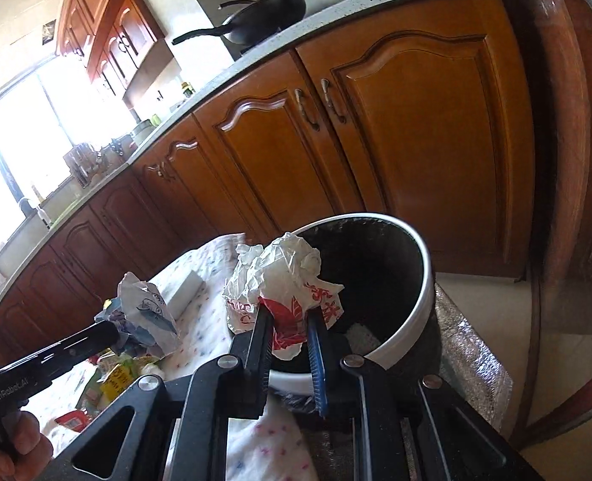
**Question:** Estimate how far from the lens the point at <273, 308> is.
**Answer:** 11.9 cm.

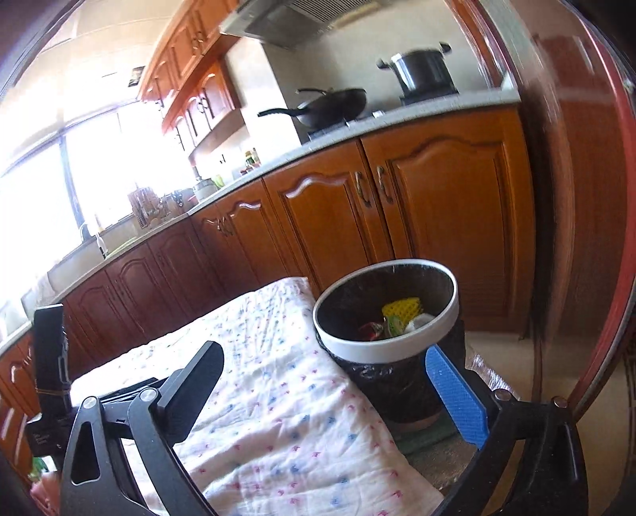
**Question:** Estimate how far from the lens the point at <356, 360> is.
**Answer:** 26.0 cm.

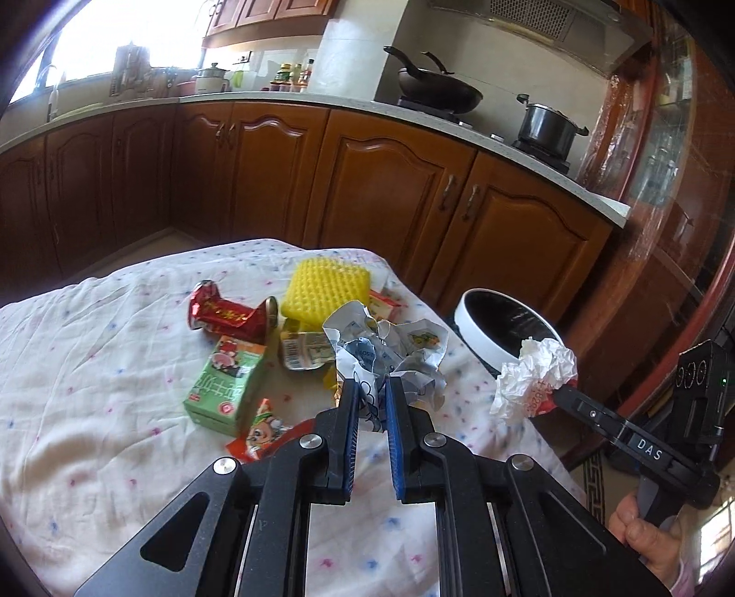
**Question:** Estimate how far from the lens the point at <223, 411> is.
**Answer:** 20.3 cm.

